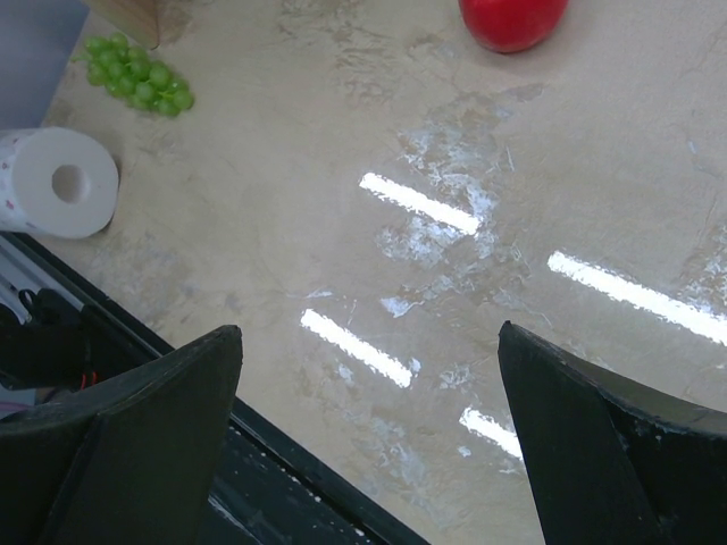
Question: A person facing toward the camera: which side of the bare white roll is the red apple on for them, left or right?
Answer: left

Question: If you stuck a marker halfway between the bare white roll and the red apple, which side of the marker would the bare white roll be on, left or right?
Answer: left

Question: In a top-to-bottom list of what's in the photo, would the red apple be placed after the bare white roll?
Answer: no

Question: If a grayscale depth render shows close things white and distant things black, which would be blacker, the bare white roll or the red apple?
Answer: the bare white roll

